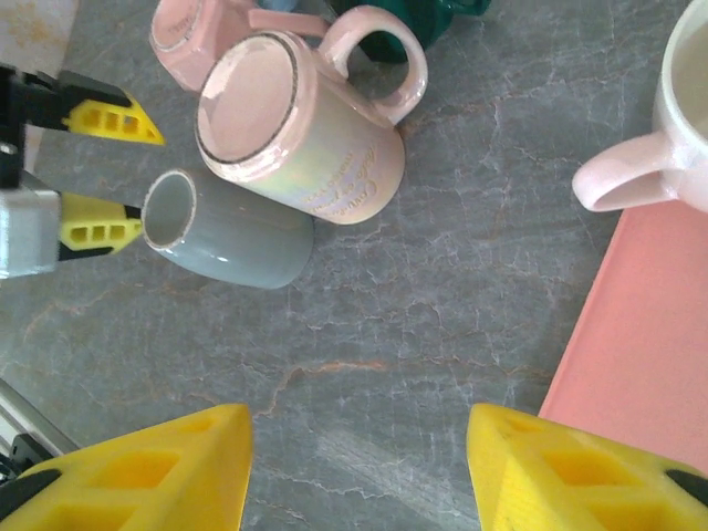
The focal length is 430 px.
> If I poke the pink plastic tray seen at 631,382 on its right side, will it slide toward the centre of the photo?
yes
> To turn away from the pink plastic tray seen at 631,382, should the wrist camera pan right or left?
left
